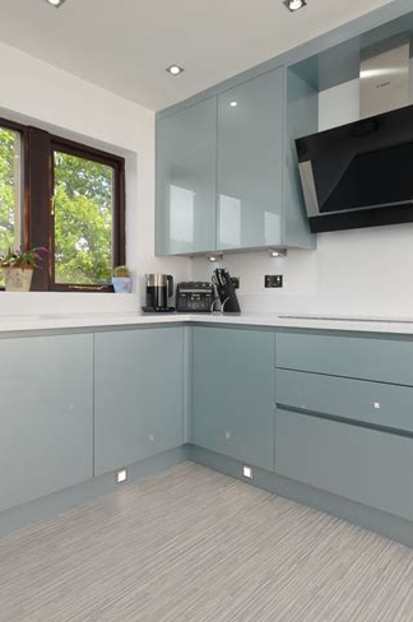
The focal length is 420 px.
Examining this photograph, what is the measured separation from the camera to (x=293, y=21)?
204 centimetres

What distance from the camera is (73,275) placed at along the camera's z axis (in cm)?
281

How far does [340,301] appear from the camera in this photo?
2464mm

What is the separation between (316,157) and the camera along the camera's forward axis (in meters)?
2.31

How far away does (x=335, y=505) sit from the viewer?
1.94 m

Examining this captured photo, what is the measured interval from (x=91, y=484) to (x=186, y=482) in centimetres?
51

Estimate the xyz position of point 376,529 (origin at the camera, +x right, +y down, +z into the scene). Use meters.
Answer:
(0.73, 0.94, 1.81)

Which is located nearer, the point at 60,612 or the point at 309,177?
the point at 60,612

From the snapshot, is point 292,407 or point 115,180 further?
point 115,180

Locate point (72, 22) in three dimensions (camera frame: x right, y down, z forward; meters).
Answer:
(-0.66, -1.43, 2.04)

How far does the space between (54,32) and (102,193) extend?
1.06 m

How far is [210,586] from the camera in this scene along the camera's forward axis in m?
1.49

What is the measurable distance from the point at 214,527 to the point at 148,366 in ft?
2.85

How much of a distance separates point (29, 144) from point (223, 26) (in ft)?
4.30

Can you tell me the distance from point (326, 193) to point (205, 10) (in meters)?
1.10

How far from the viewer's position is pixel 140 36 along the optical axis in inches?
84.8

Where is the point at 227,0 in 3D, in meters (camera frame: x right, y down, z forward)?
(0.10, -1.44, 1.90)

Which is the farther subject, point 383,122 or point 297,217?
point 297,217

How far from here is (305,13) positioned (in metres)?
1.98

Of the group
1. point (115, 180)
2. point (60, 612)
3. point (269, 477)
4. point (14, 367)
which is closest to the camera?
point (60, 612)

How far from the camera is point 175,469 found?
251cm

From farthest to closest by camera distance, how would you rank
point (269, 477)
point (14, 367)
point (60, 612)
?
point (269, 477) → point (14, 367) → point (60, 612)

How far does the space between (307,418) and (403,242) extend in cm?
108
